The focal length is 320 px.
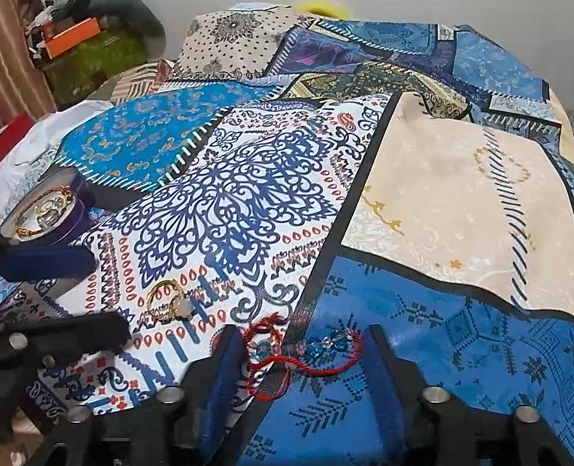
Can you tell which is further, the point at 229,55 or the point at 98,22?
the point at 98,22

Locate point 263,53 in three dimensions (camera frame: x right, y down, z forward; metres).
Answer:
(-0.046, -0.343, 0.540)

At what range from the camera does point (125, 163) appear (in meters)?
0.29

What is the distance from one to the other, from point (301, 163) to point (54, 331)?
154 millimetres

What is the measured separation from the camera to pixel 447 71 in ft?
1.58

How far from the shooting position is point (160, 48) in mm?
1506

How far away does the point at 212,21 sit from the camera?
561 mm

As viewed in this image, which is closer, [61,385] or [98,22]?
[61,385]

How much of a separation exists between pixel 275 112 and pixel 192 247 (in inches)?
7.63

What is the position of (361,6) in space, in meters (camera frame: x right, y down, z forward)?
(0.306, -0.985, 1.093)

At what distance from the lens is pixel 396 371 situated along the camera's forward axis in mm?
84

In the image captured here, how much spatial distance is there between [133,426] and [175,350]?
5.4 centimetres

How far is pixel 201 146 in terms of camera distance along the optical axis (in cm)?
28.2

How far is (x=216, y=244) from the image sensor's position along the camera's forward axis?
151 millimetres

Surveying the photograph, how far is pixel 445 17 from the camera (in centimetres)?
98.7

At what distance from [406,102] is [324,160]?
0.12 metres

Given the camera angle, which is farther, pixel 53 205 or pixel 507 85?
pixel 507 85

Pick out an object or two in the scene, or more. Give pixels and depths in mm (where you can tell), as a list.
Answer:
- blue patchwork bedspread (489, 328): 112 mm
- limp red cord bracelet (304, 367)
